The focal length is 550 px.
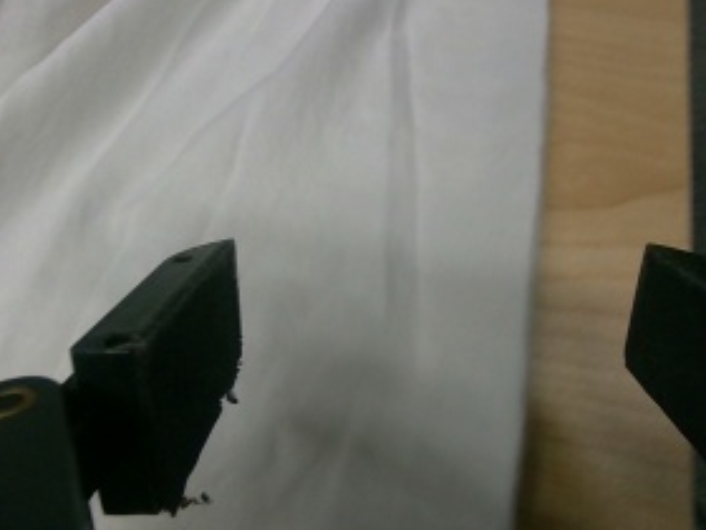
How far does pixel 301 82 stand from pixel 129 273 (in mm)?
80

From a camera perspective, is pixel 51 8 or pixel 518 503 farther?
pixel 51 8

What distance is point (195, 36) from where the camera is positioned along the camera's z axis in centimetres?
19.8

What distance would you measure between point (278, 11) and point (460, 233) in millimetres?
109

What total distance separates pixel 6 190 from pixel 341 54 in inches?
4.48

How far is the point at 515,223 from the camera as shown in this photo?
154 mm

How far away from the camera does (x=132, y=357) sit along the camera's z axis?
0.067 metres

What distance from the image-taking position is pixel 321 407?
141mm

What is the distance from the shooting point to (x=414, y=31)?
0.607 feet

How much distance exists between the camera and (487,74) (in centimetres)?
17.4

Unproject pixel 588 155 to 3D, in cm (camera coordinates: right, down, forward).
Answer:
(7.1, -3.3, 16.0)

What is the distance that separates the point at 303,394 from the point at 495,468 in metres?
0.051

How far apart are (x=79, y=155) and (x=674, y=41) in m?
0.202

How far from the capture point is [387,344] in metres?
0.145

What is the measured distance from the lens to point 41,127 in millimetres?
182

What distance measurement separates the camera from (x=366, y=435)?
138 mm

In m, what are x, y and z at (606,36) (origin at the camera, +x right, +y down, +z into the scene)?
(0.087, -0.078, 0.181)

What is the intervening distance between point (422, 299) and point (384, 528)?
5.7 cm

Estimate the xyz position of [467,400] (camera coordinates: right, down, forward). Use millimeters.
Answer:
(29, 34, 138)

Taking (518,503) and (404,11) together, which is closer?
(518,503)
